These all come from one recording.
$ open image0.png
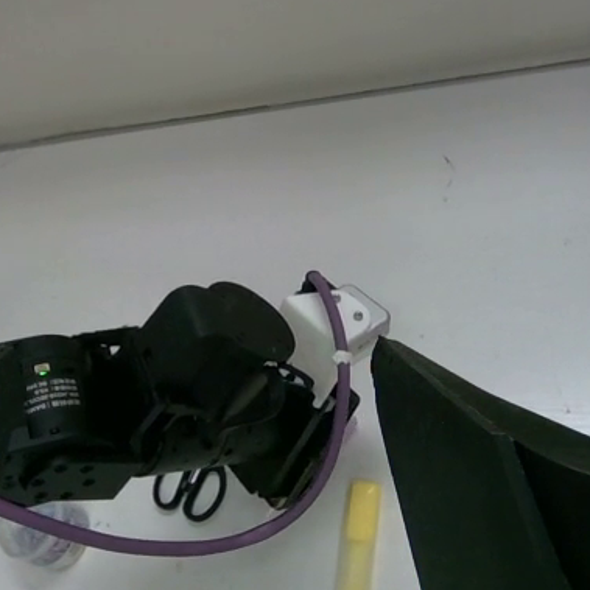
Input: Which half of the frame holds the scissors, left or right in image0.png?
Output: Left.
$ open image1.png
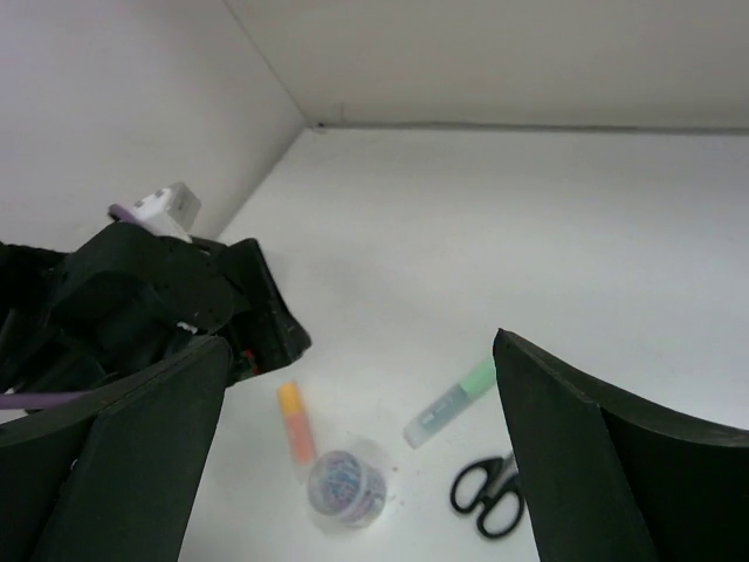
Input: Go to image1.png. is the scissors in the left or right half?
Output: Right.
